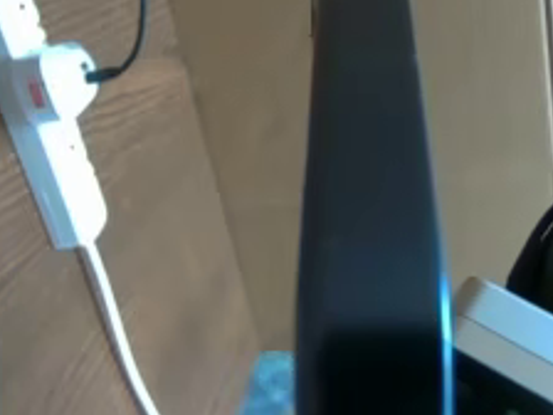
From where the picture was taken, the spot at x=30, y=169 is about 62.2 centimetres away.
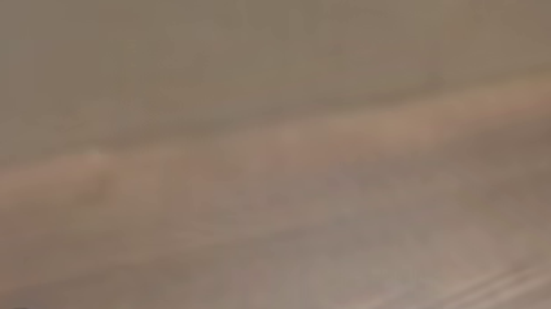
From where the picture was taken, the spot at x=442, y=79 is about 66.1 centimetres away.
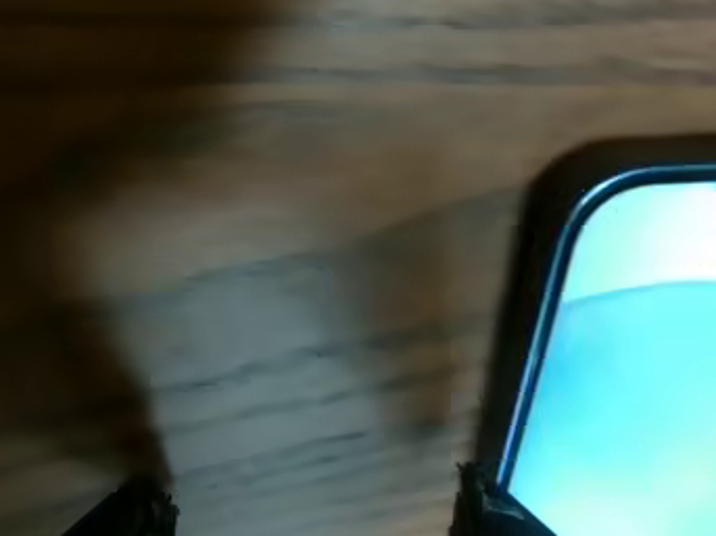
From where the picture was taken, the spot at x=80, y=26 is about 6.4 centimetres away.
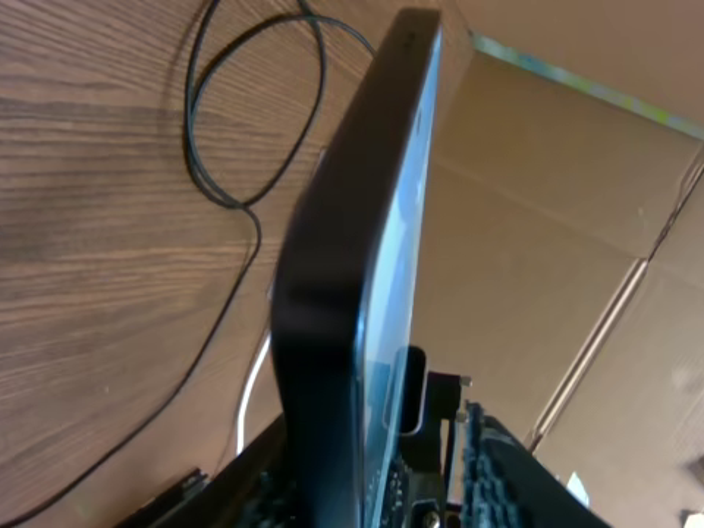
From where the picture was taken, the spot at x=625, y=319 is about 81.1 centimetres away.
